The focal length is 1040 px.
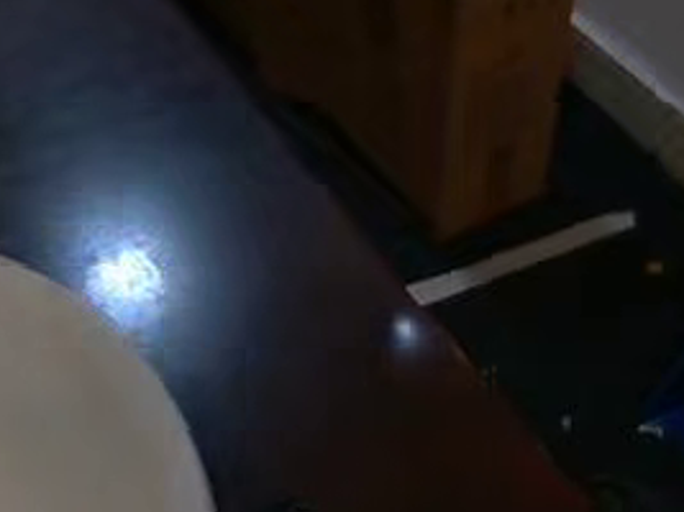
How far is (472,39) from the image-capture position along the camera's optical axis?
1054 millimetres

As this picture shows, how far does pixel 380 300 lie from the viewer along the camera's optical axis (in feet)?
0.730

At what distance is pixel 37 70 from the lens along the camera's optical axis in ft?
0.967

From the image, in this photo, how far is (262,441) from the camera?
0.629ft

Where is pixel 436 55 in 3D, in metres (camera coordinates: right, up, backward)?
(0.095, 0.200, -1.074)

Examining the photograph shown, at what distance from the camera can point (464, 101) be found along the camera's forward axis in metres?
1.100

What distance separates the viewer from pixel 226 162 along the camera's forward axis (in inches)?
10.26

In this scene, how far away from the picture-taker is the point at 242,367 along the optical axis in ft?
0.680

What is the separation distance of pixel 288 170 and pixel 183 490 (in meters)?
0.125

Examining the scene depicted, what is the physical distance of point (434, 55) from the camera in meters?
1.078

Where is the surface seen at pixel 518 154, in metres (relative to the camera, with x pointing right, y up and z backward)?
(0.201, 0.114, -1.205)

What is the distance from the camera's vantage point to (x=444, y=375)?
206 mm

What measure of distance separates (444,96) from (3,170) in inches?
33.85

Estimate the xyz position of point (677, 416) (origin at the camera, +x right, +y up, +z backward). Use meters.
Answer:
(0.337, -0.161, -1.035)

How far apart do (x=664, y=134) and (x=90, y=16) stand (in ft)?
3.543
